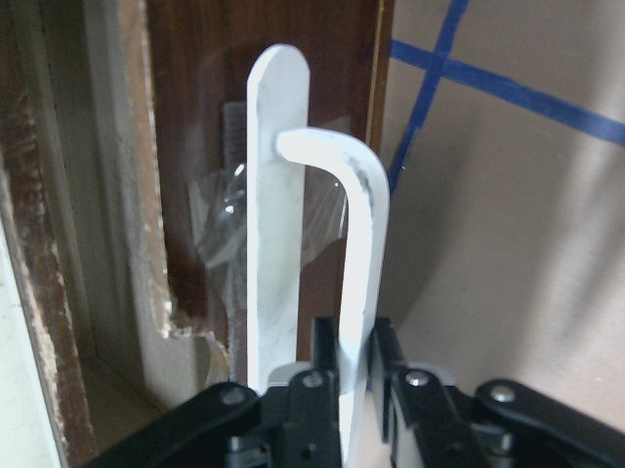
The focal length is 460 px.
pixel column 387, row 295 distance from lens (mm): 319
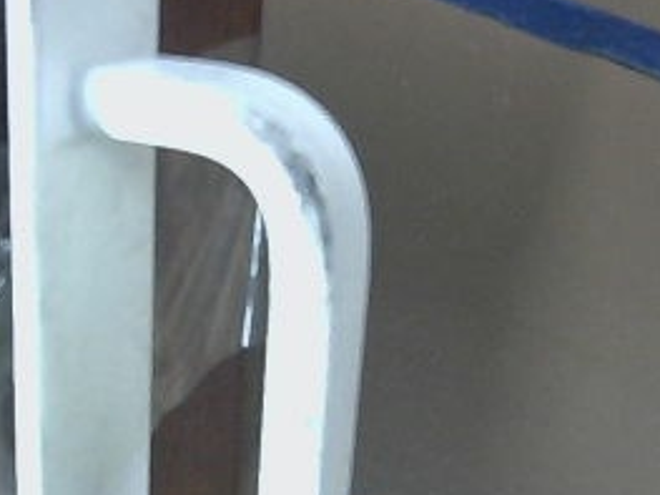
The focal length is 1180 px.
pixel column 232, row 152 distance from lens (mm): 117
